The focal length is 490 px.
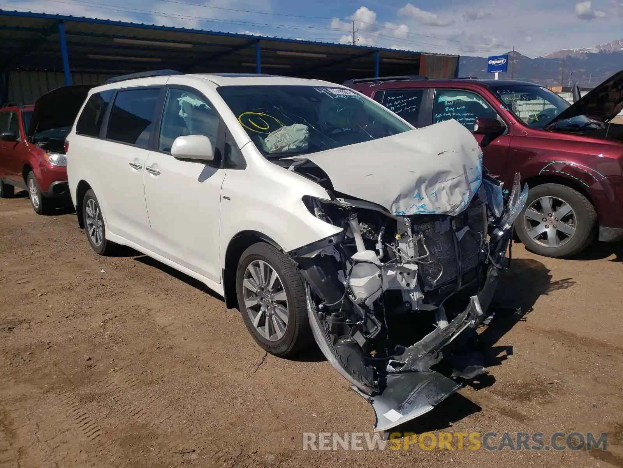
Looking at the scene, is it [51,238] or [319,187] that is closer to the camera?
[319,187]

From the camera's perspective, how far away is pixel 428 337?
3.06m

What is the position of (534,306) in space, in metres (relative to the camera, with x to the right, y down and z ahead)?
(1.92, 0.63, 4.26)

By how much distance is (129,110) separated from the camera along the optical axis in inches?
194

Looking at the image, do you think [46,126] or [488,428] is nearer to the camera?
[488,428]

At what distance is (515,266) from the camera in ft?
17.0

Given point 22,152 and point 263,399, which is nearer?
point 263,399

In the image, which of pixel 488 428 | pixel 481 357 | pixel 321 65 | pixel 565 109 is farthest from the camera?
pixel 321 65

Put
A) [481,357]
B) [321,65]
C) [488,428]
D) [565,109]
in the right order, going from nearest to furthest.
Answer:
[488,428]
[481,357]
[565,109]
[321,65]

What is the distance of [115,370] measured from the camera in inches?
136

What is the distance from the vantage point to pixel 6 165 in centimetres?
947

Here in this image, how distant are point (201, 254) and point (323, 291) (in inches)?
56.0

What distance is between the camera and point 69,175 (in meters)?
6.03

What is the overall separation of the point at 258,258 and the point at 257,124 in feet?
3.46

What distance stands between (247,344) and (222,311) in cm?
67

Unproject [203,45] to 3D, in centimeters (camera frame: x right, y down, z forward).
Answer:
(-362, -631, 1653)

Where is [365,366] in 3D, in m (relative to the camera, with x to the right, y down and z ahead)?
(0.31, 0.75, 2.82)

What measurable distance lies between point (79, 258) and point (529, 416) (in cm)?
513

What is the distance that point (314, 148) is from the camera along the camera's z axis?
3723 millimetres

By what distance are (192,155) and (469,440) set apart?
2541 millimetres

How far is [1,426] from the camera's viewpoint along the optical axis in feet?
9.40

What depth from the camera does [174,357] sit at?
3.61 meters

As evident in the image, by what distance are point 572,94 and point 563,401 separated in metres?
5.56
